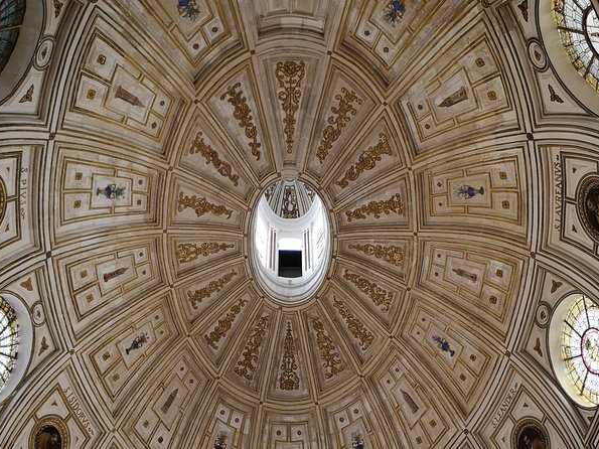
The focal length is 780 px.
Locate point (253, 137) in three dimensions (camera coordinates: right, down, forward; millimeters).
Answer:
(-1588, -2984, 26561)

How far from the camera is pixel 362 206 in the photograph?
90.3 feet

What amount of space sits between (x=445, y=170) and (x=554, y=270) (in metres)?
4.80

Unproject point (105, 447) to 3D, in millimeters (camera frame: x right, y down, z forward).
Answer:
(-6376, 7317, 25376)

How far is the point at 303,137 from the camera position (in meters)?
26.7

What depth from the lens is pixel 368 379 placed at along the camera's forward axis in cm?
2866

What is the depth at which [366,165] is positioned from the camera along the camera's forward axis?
26.7 m

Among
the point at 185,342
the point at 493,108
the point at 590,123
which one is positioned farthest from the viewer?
the point at 185,342

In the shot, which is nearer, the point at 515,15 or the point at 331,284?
the point at 515,15

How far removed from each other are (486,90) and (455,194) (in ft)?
13.1

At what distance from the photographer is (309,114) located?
2607 cm

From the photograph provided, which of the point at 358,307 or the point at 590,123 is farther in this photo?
the point at 358,307

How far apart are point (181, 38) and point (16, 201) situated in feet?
22.0

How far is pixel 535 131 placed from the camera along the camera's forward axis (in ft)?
70.1

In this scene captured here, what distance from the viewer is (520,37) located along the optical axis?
2048 cm

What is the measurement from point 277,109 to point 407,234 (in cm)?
621

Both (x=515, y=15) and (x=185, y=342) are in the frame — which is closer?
(x=515, y=15)

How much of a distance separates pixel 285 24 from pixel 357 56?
2452 mm

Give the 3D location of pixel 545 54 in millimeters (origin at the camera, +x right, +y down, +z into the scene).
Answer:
(6278, -4337, 19907)

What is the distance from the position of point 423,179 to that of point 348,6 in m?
6.38

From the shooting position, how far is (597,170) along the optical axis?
19704mm

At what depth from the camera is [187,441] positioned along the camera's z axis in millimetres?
27781

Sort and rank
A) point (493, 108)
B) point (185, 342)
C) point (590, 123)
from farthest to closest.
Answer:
point (185, 342), point (493, 108), point (590, 123)
